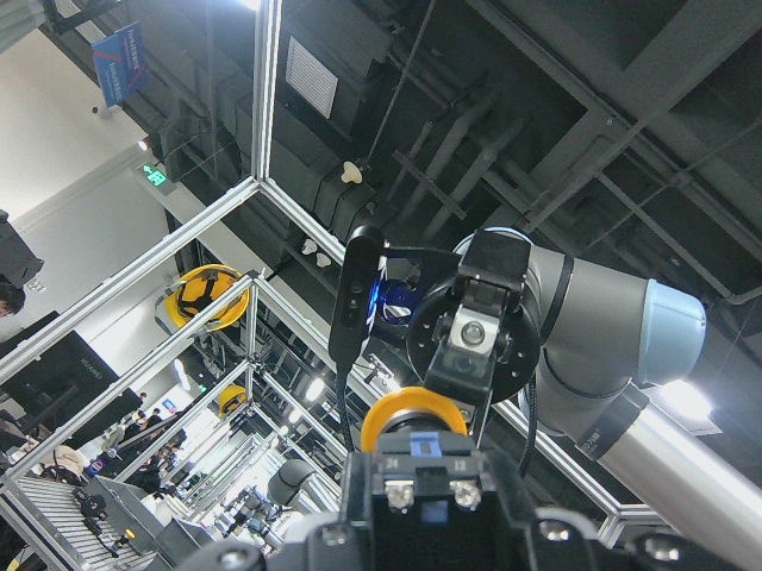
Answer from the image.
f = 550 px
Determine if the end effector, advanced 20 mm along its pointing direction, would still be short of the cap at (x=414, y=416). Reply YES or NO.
YES
